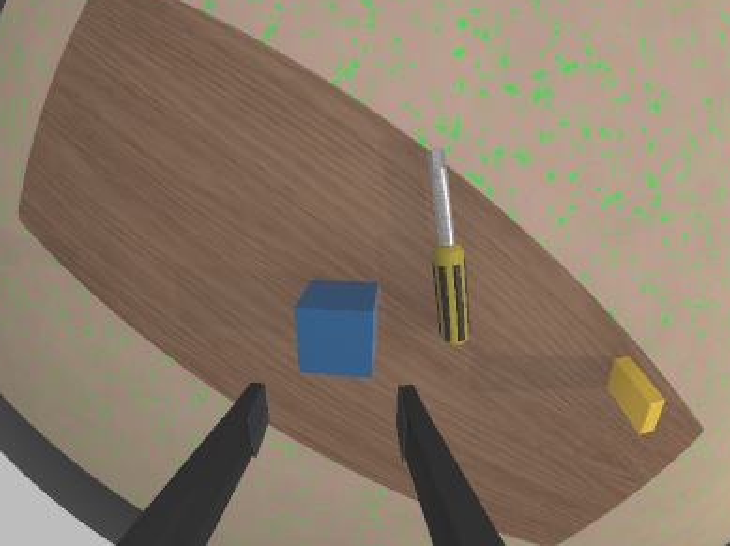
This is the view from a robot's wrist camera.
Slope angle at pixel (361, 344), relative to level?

0°.

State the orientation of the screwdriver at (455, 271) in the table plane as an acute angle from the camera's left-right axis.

80°.

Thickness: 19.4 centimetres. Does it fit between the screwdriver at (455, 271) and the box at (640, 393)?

No.

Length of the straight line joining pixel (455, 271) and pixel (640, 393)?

15.2 centimetres.

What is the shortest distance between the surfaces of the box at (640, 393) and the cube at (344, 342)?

17.6 centimetres.

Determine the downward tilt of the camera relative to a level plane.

69°.

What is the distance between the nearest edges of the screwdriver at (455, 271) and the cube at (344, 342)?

3.3 centimetres.

